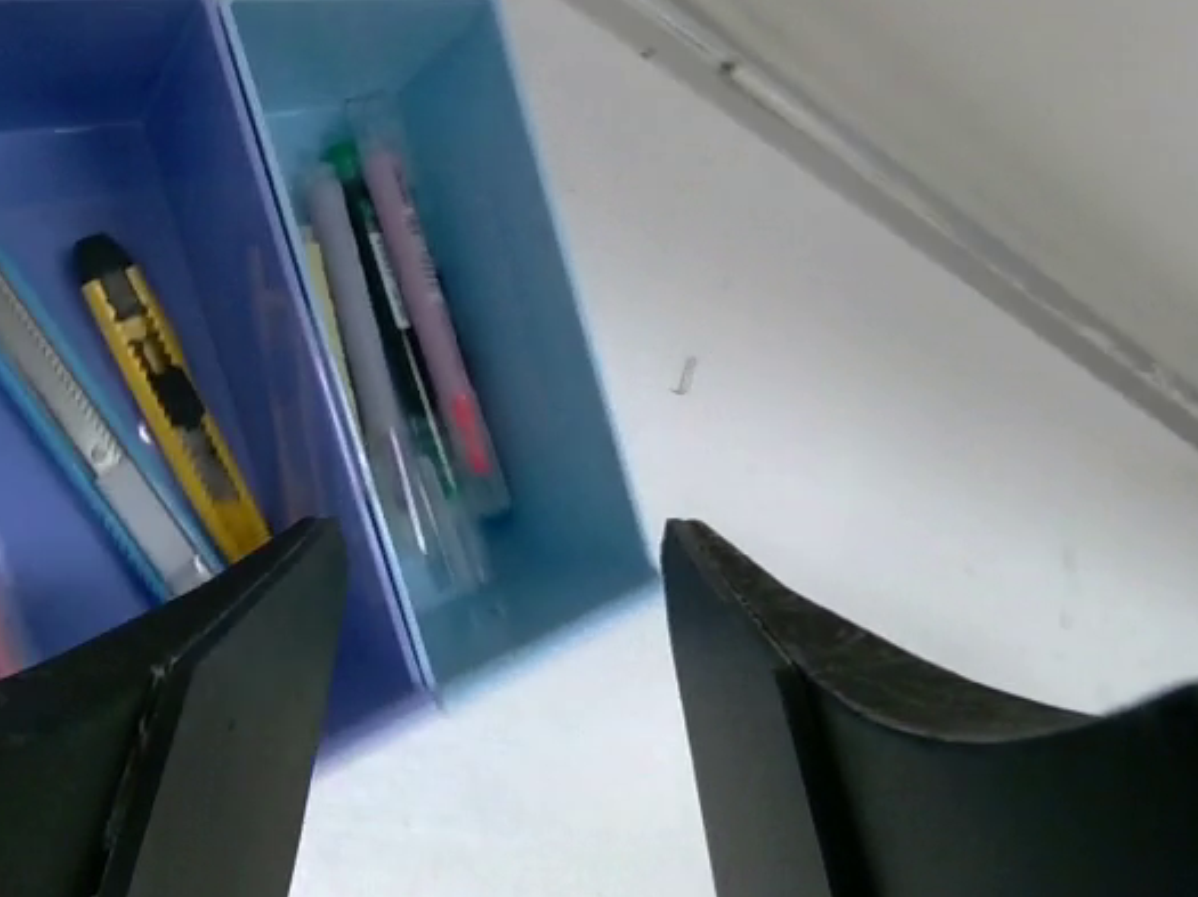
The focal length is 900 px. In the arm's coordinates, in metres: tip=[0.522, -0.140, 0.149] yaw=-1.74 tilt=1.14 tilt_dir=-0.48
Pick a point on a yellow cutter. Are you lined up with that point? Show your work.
Yellow cutter: pixel (142, 341)
Where the gripper would land if lowered vertically: (365, 549)
Gap right in the picture: about -0.040 m
Gap up in the picture: about 0.056 m
Picture right, in the arm's axes = (cos(yaw), sin(yaw)) = (cos(-1.74), sin(-1.74)) = (-0.168, -0.986)
Picture up, in the arm's axes = (-sin(yaw), cos(yaw)) = (0.986, -0.168)
Move = gap right * picture right + gap up * picture up = -0.040 * (-0.168, -0.986) + 0.056 * (0.986, -0.168) = (0.062, 0.030) m
New position = tip + move = (0.522, -0.140) + (0.062, 0.030) = (0.584, -0.110) m
Distance to move = sqrt(0.062^2 + 0.030^2) = 0.069 m
Lined up (within 0.02 m)? 0.069 >= 0.02, so no
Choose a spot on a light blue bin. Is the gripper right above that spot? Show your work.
Light blue bin: pixel (313, 51)
Where the gripper would land if lowered vertically: (365, 549)
Gap right in the picture: about -0.009 m
Gap up in the picture: about 0.129 m
Picture right, in the arm's axes = (cos(yaw), sin(yaw)) = (cos(-1.74), sin(-1.74)) = (-0.168, -0.986)
Picture up, in the arm's axes = (-sin(yaw), cos(yaw)) = (0.986, -0.168)
Move = gap right * picture right + gap up * picture up = -0.009 * (-0.168, -0.986) + 0.129 * (0.986, -0.168) = (0.129, -0.013) m
New position = tip + move = (0.522, -0.140) + (0.129, -0.013) = (0.651, -0.153) m
Distance to move = sqrt(0.129^2 + (-0.013)^2) = 0.130 m
Lined up (within 0.02 m)? 0.130 >= 0.02, so no
